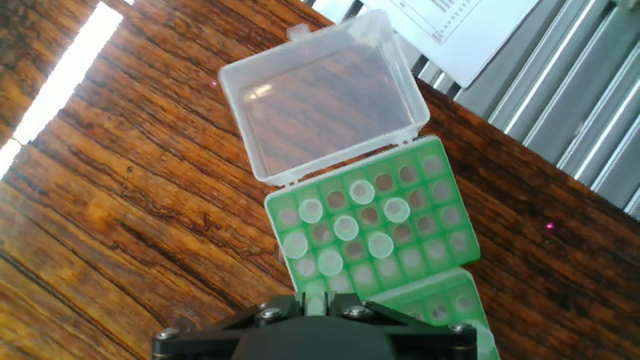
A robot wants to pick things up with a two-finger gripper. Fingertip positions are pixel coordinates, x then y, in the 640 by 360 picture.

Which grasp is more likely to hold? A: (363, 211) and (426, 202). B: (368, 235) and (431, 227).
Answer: A

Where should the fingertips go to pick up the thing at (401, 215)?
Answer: [[382, 235], [408, 182]]

